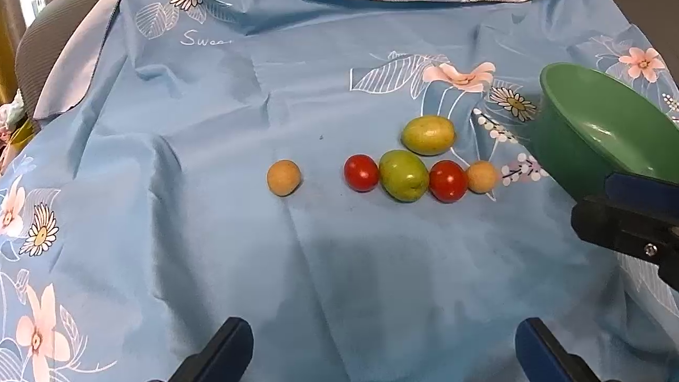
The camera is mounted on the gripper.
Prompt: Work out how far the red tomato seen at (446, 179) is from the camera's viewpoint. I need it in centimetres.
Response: 23.0 cm

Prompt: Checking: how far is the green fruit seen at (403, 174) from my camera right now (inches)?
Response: 8.9 in

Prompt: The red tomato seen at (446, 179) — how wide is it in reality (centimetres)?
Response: 2.9 cm

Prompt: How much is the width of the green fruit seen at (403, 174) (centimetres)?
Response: 3.5 cm

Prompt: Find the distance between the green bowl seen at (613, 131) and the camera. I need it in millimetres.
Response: 314 mm

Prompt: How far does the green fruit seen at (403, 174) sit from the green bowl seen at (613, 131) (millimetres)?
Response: 294 mm

